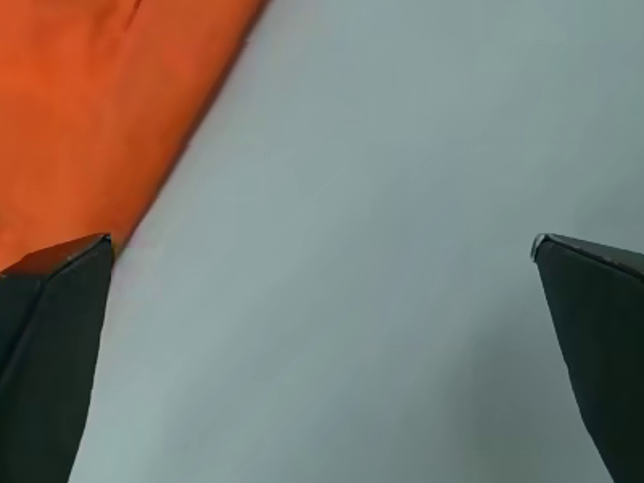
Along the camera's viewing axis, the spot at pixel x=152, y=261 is 7.3 inches out.
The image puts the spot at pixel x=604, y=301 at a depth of 3.4 inches.
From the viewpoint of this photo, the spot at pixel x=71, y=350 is 3.0 inches away.
